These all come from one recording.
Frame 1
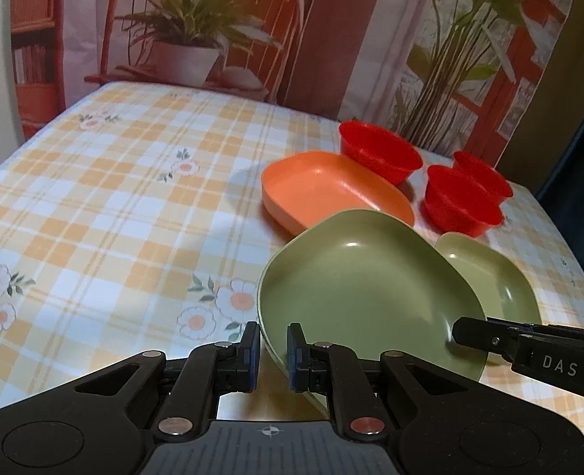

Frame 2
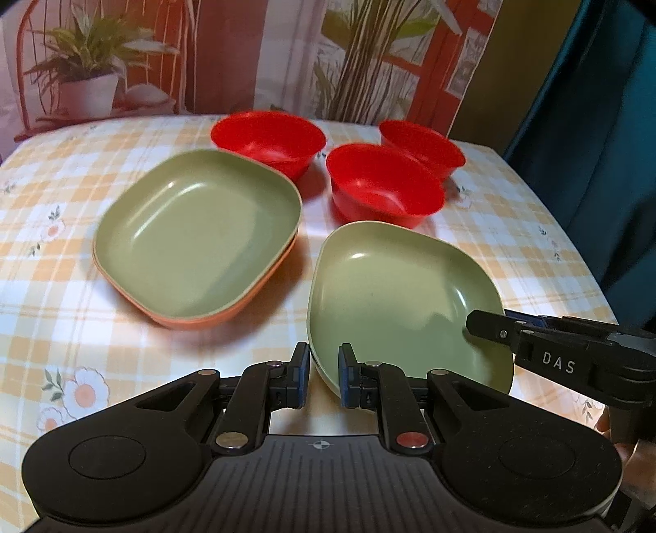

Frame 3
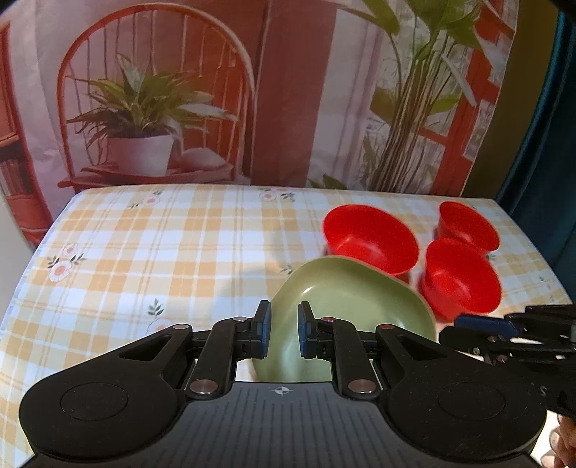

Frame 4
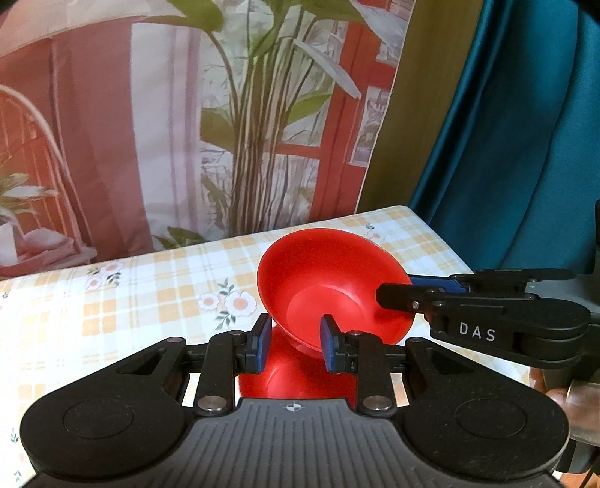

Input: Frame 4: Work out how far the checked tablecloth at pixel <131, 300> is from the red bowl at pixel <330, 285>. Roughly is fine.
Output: About 25 centimetres.
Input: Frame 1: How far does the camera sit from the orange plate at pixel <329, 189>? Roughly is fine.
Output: About 38 centimetres.
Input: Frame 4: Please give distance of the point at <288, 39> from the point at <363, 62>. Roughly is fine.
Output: About 13 centimetres.
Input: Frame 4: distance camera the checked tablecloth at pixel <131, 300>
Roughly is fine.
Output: About 31 centimetres.
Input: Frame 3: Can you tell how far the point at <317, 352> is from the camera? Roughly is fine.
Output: About 10 centimetres.
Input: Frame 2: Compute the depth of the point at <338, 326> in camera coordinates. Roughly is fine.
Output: About 20 centimetres.
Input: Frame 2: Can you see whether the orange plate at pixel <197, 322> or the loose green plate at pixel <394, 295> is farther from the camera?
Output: The loose green plate.
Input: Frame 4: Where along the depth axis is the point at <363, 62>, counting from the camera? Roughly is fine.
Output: About 35 centimetres.
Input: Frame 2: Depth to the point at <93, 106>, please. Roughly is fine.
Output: About 40 centimetres.
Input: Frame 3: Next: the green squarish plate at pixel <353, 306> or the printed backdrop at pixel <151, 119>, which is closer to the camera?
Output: The green squarish plate.
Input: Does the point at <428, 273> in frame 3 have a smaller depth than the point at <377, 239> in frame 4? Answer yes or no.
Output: Yes.
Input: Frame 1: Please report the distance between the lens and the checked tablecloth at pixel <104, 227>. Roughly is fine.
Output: About 26 centimetres.
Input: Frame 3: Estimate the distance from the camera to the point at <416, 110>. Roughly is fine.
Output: About 43 centimetres.
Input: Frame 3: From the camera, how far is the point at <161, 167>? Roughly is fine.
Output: About 49 centimetres.
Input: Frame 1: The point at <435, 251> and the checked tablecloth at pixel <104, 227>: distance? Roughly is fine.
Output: About 28 centimetres.
